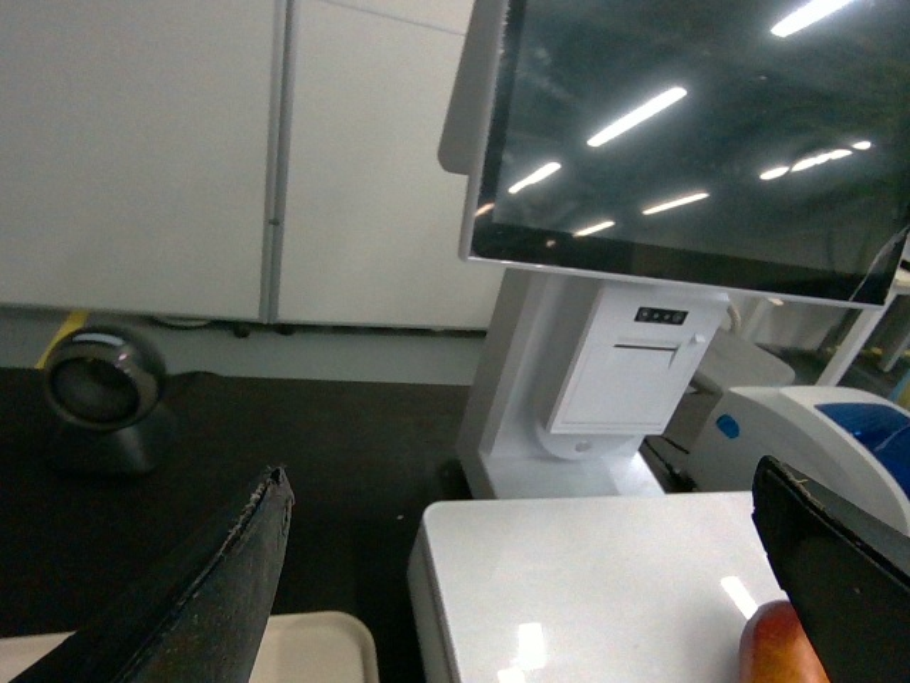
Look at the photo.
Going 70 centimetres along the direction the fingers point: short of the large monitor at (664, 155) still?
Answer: nope
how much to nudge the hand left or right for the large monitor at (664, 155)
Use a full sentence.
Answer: The left/right gap between the gripper fingers and the large monitor at (664, 155) measures 12.3 centimetres to the right.
